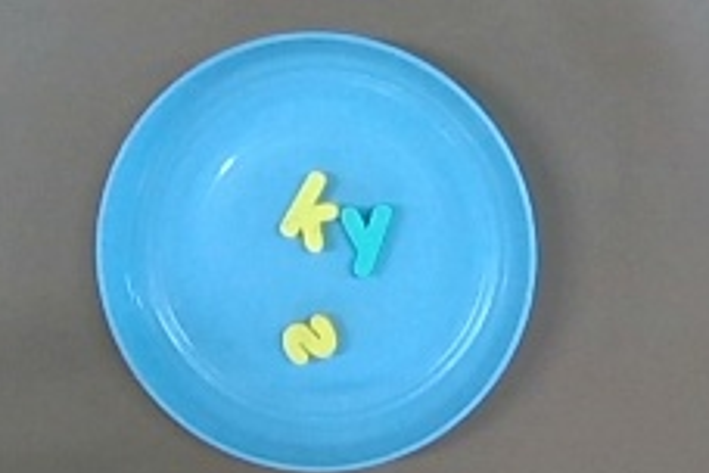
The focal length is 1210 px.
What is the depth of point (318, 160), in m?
0.556
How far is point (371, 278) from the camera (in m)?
0.558
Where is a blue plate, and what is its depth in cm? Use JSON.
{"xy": [440, 337], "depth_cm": 55.7}
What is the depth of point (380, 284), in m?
0.558
